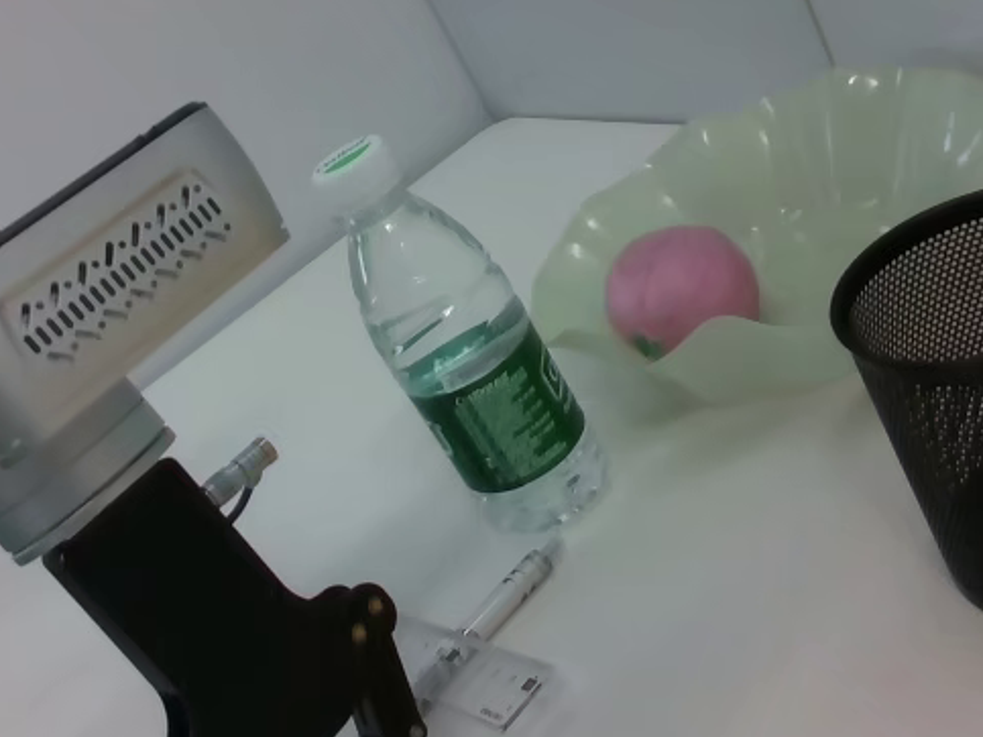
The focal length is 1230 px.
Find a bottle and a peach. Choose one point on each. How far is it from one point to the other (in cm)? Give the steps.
Bottle: pixel (469, 361), depth ~ 48.4 cm
Peach: pixel (682, 290), depth ~ 53.0 cm
Difference across the image ~ 9.8 cm
Depth difference = 53.0 - 48.4 = 4.6 cm
Total distance = sqrt(difference across the image**2 + depth difference**2) = sqrt(9.8**2 + 4.6**2) = 10.8 cm
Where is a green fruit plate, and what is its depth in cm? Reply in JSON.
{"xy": [865, 135], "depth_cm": 59.2}
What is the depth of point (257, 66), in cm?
93.2
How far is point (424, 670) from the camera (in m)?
0.475
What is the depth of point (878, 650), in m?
0.387
